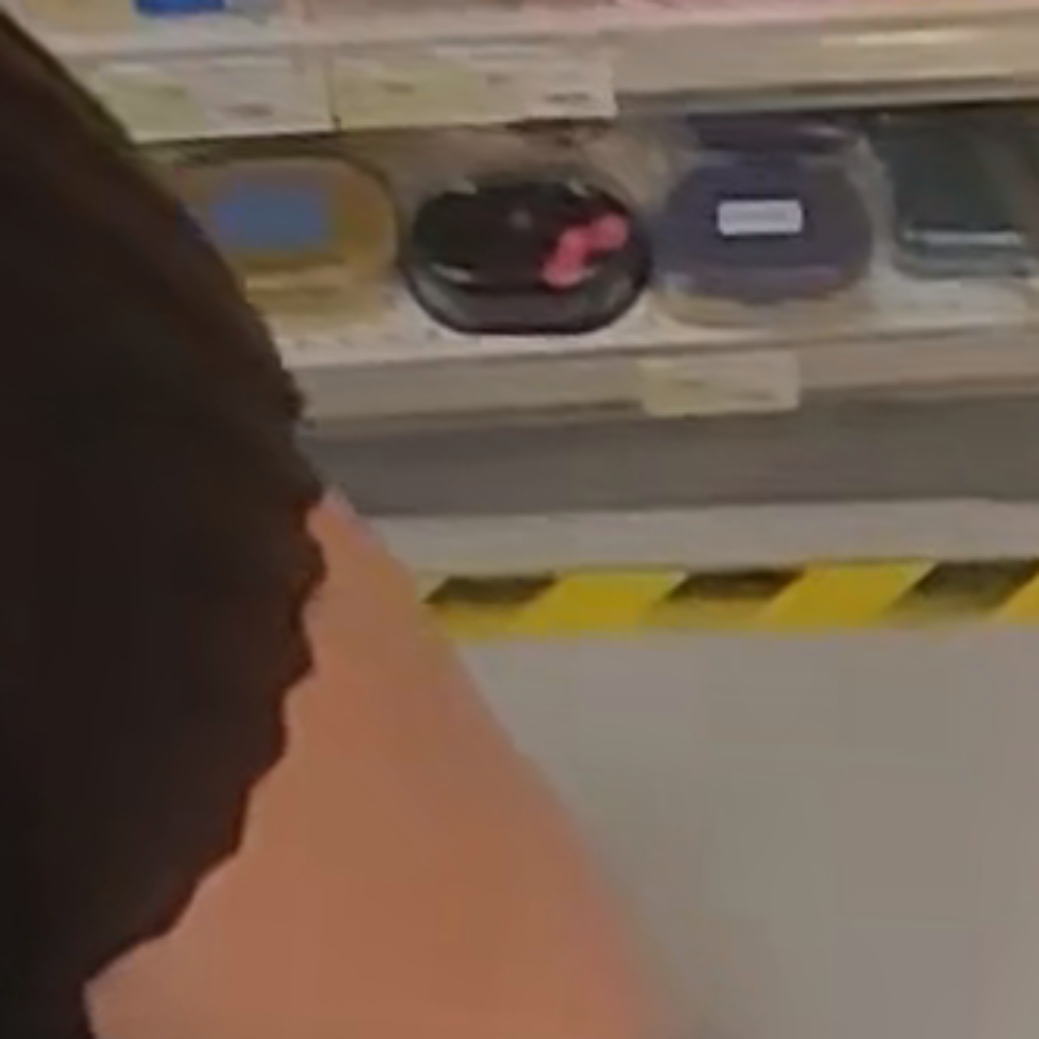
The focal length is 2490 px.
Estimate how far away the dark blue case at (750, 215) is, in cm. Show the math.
Edge pixels: (652, 228), (873, 228)
Real size ≈ 12.6 cm
Size in pixels = 873 − 652 = 221 px
Depth = focal length × real size ÷ size in pixels = 2490 × 12.6 ÷ 221 = 142.0 cm
